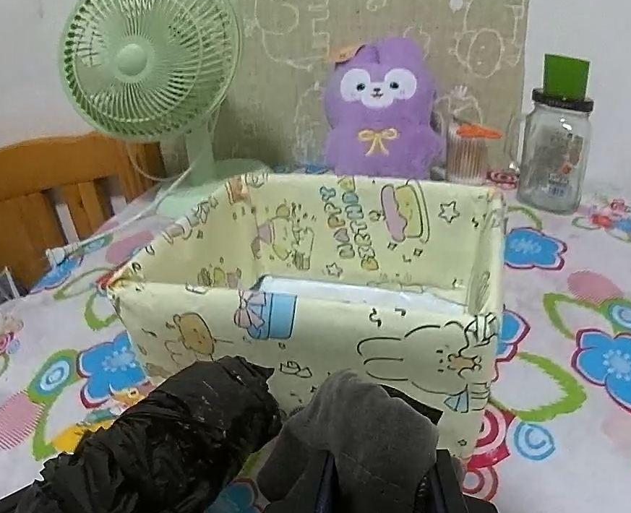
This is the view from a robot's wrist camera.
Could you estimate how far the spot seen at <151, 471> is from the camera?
4.7 inches
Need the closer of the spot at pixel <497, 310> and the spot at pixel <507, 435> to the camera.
The spot at pixel <497, 310>
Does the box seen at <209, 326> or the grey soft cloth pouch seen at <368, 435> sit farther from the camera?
The box
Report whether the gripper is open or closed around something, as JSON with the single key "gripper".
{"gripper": "closed"}
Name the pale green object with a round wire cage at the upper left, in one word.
Fan
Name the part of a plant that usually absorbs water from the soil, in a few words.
The roots
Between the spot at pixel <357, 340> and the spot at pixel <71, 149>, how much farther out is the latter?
20.9 inches
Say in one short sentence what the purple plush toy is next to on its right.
The purple plush toy is next to a clear container of thin sticks.
